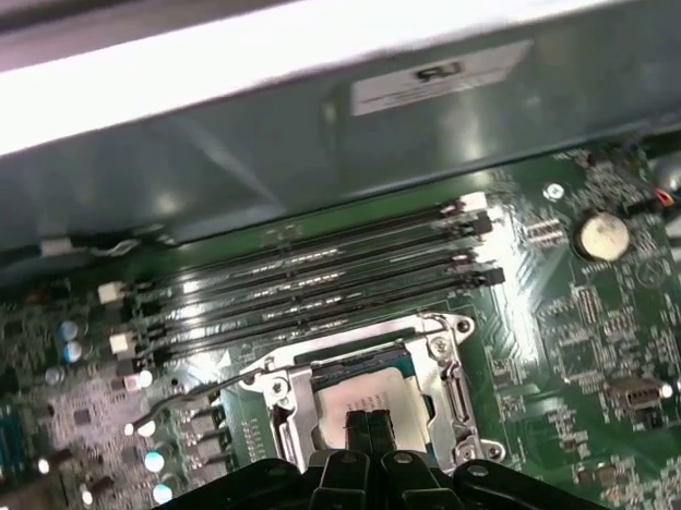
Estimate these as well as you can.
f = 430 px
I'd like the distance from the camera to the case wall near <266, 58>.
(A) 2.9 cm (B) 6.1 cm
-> B
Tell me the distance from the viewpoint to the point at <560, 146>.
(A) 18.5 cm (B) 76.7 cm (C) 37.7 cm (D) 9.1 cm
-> A
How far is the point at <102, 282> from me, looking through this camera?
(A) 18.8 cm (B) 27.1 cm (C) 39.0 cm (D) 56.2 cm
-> A
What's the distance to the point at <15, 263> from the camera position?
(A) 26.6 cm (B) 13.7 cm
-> B
